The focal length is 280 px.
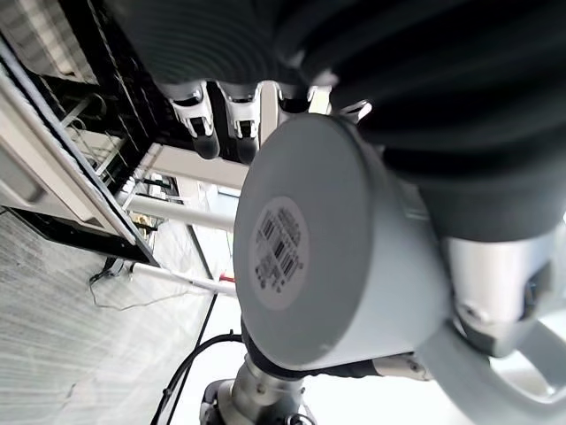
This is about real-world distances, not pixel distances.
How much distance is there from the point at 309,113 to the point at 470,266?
0.243 feet

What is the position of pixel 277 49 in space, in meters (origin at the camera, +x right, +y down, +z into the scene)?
(-0.003, -0.039, 0.060)

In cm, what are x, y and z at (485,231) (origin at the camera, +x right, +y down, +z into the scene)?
(5.0, 0.1, 7.0)

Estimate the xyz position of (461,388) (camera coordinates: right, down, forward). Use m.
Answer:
(0.064, 0.059, 0.103)

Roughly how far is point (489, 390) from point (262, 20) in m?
0.134

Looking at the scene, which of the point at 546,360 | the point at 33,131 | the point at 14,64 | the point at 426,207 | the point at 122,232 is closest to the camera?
the point at 426,207

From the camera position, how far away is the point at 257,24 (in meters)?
0.058

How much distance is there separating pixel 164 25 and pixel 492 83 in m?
0.067

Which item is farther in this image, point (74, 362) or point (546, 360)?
point (74, 362)

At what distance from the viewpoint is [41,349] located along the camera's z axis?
3.317 feet

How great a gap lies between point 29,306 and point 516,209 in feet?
4.225

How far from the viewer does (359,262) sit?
82 mm

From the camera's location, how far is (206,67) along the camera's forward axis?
75 mm

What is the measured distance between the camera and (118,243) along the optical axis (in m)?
0.518

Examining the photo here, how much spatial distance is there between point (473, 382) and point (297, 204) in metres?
0.092

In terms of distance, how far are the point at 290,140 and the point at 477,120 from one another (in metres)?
0.074

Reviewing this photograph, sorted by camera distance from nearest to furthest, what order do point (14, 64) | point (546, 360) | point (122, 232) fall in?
point (546, 360) < point (14, 64) < point (122, 232)

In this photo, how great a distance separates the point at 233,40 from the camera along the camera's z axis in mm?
64

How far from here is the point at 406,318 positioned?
91mm

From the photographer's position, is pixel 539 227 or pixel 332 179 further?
pixel 332 179

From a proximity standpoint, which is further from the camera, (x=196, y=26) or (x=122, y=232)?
(x=122, y=232)

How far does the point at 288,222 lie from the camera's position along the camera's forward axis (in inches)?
4.33

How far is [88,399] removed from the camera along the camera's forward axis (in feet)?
4.494
